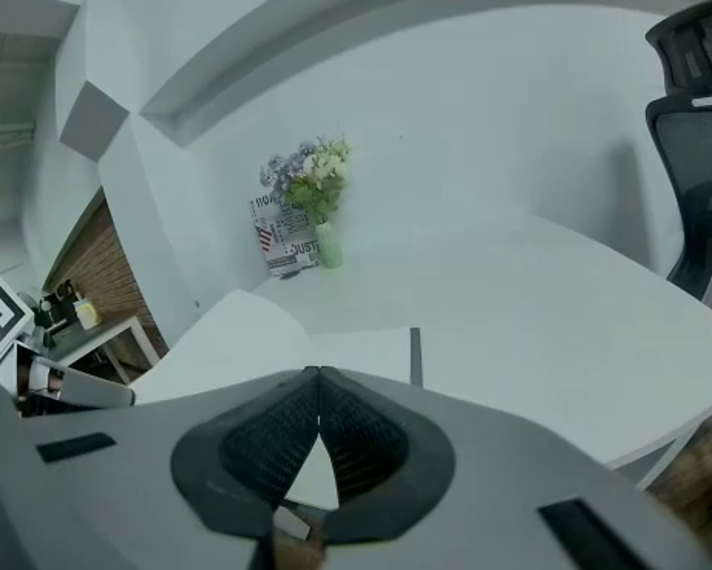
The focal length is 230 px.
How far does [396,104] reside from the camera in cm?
49.5

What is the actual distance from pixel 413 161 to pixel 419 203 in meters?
0.111

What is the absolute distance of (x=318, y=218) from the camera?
1.893 ft

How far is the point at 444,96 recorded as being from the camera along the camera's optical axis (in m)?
0.466

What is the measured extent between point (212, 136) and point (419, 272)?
2.587ft

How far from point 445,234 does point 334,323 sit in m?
0.422

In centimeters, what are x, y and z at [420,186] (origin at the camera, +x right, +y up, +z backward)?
(17.6, 25.4, -57.7)

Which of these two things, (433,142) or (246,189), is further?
(246,189)

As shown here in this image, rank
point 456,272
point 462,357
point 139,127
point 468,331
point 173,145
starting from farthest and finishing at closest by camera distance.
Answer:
point 173,145
point 139,127
point 456,272
point 468,331
point 462,357

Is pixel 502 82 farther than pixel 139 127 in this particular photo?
No

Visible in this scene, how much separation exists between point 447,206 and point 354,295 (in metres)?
0.363

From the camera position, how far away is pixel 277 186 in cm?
49.6

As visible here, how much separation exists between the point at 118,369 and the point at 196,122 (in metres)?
2.316

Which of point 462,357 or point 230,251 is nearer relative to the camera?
point 462,357

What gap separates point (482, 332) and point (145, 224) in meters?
0.976

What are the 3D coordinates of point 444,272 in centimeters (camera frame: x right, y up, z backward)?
(16.2, 2.0, -42.4)

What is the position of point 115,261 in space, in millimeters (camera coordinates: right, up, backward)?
(-1596, 101, -1069)

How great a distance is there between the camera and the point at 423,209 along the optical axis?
0.601m

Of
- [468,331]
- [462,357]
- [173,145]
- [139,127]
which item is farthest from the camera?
[173,145]

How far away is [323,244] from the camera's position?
596mm

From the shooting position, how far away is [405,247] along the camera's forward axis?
63.5 centimetres

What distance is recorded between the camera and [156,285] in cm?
71.9

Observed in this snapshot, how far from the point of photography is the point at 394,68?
0.451 m
